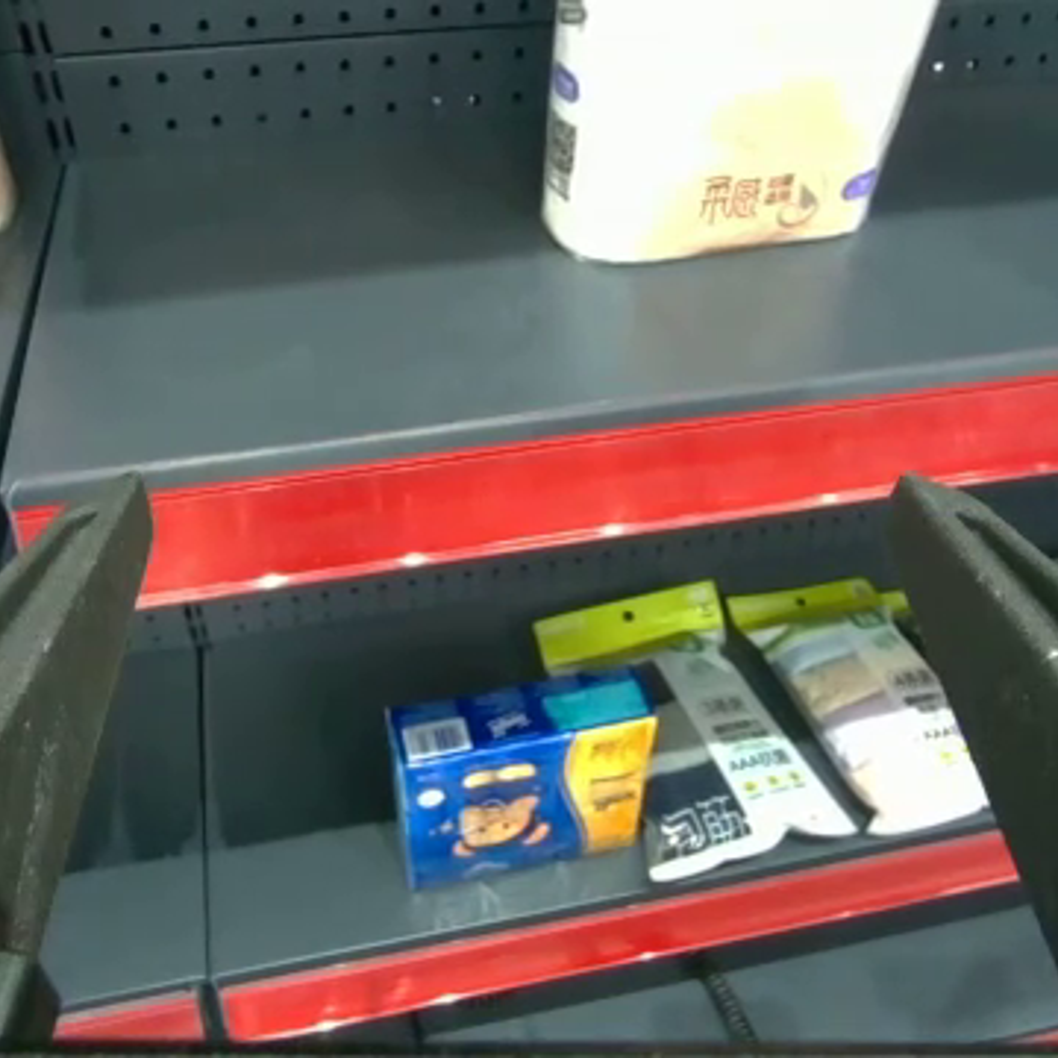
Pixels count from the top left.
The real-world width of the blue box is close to 16.1cm.
